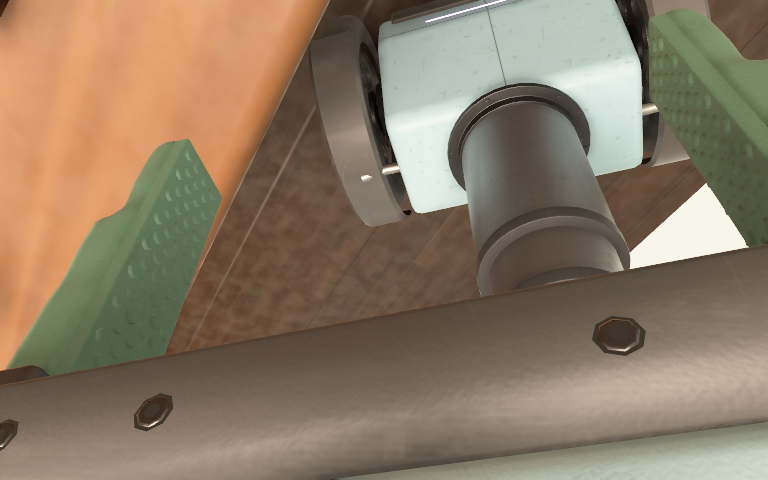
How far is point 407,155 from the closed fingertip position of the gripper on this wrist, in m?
0.73

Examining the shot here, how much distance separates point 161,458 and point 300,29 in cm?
29.0

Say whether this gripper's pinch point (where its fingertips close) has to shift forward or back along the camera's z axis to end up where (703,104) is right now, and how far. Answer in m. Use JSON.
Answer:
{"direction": "back", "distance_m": 0.041}

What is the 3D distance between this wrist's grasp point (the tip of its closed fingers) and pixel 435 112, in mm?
701

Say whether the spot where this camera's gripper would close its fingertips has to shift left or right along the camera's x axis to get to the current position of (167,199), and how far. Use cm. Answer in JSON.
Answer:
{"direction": "left", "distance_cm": 5.6}

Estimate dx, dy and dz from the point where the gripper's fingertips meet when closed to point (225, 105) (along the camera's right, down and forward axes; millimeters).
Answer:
(-97, -46, 196)

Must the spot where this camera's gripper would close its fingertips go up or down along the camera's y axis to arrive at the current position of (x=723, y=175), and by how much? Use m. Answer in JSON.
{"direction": "down", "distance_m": 0.019}

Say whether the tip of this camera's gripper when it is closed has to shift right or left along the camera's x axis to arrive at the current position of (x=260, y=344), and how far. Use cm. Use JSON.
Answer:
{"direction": "left", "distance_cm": 2.1}

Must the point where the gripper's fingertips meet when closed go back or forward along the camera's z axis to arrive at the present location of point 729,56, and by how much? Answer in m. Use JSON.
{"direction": "back", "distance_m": 0.038}

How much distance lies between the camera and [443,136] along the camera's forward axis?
849mm

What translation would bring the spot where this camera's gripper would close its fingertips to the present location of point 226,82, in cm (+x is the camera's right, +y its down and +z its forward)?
(-9.4, -5.7, 18.7)

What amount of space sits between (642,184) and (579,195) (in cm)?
79.0

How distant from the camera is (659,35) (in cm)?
12.7

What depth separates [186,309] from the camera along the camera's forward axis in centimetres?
163.3

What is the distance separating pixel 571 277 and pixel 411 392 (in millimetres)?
527

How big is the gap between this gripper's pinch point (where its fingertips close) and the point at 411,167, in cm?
73.8

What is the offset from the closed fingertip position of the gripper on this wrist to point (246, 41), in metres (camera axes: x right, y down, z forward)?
(-0.079, -0.075, 0.171)

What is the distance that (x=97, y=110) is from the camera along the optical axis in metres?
0.35

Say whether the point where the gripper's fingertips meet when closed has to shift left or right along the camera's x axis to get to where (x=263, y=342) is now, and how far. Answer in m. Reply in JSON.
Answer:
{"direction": "left", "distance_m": 0.021}

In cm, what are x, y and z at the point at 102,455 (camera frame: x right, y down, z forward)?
(-3.0, 2.3, 6.6)
